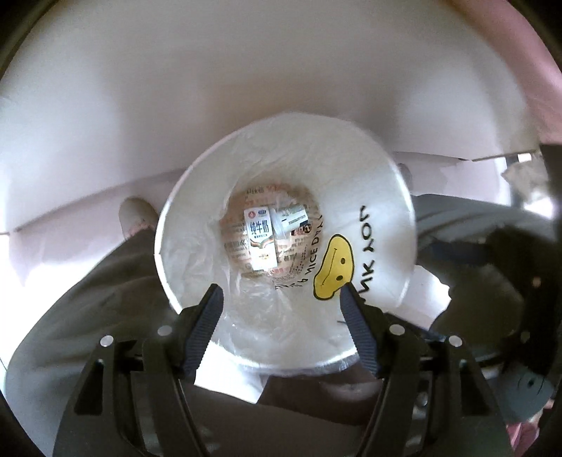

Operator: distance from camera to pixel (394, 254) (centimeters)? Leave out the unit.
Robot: 22.6
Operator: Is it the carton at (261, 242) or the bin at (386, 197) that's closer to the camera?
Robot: bin
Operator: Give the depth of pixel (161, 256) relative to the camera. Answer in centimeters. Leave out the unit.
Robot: 15.4
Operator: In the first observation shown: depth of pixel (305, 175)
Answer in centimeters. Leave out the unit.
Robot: 33.5
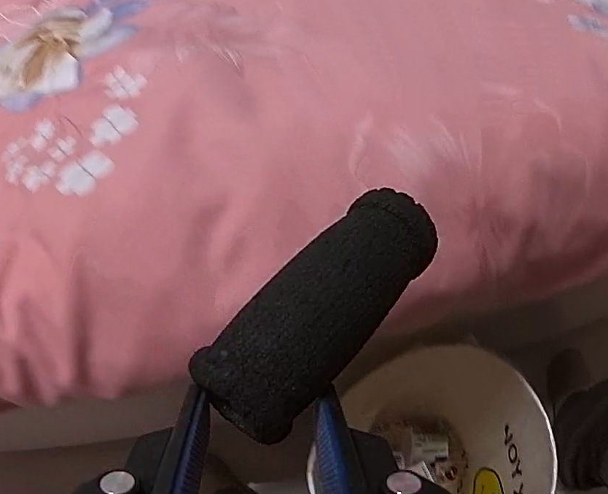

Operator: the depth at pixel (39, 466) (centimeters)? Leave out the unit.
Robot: 61.3
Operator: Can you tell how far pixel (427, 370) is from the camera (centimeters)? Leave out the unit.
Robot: 44.9
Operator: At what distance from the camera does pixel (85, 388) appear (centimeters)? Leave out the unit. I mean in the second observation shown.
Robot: 19.9
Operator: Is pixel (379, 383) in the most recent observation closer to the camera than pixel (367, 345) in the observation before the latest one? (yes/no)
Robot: no
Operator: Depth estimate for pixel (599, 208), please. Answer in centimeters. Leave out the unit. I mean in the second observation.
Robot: 21.3
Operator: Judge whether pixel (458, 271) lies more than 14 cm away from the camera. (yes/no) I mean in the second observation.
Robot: yes
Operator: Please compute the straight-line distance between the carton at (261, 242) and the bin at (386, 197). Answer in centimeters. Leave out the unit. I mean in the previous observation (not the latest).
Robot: 25.5
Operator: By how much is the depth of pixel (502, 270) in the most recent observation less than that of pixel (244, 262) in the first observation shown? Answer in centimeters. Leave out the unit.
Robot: 19.9
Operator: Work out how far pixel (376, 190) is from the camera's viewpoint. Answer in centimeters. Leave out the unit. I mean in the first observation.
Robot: 23.1
